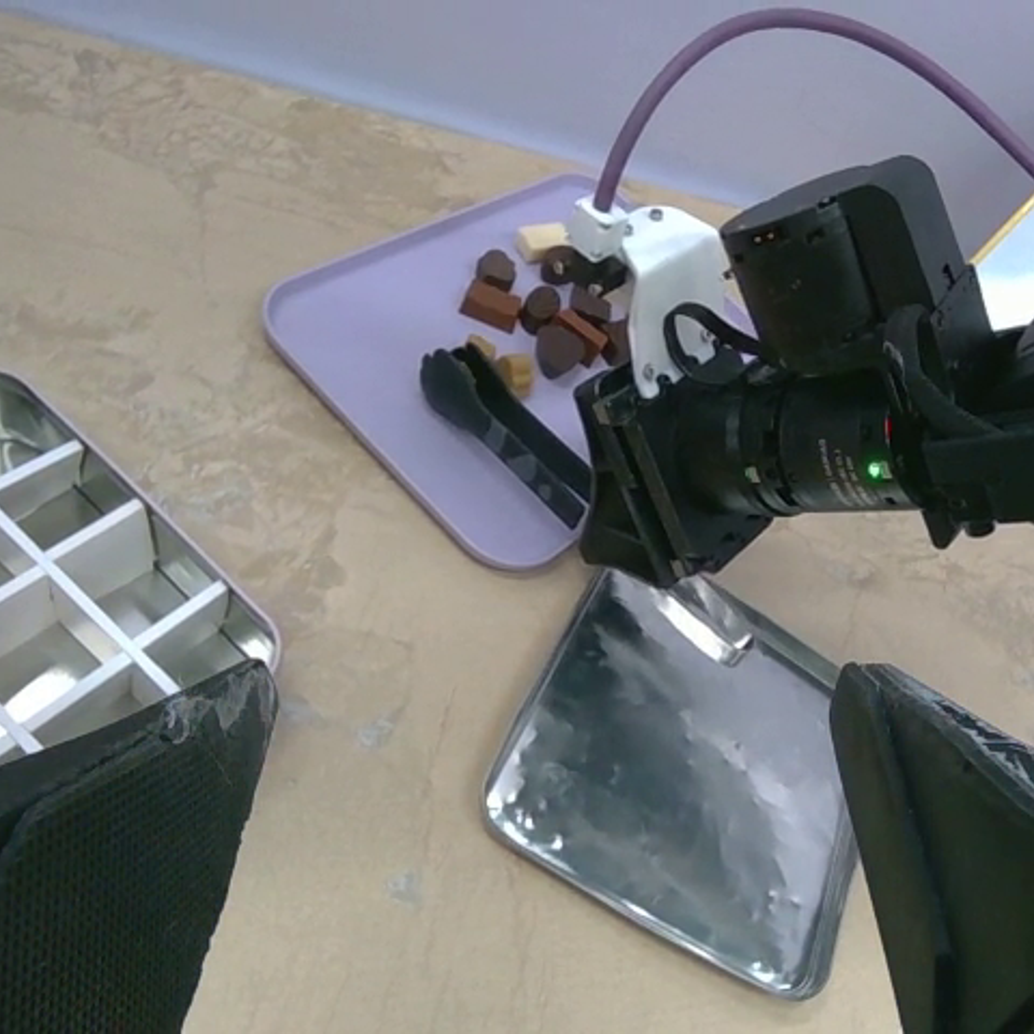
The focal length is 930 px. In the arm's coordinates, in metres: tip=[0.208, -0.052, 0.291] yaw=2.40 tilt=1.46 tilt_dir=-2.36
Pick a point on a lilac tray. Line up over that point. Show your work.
Lilac tray: at (362, 313)
Spot straight below the gripper: (327, 981)
Error right in the picture ≈ -0.045 m, ignoring height (the point only appears right of the landing spot because of the viewpoint)
Error up in the picture ≈ 0.352 m
Picture right, in the arm's axes = (cos(yaw), sin(yaw)) = (cos(2.40), sin(2.40)) = (-0.737, 0.675)
Picture up, in the arm's axes = (-sin(yaw), cos(yaw)) = (-0.675, -0.737)
Move = error right × picture right + error up × picture up = -0.045 × (-0.737, 0.675) + 0.352 × (-0.675, -0.737) = (-0.204, -0.290) m
Goal = tip + move = (0.208, -0.052) + (-0.204, -0.290) = (0.004, -0.342) m
Length of the move = √((-0.204)² + (-0.290)²) = 0.355 m
Lined up to begin with (within 0.02 m)? 0.355 ≥ 0.02, so no
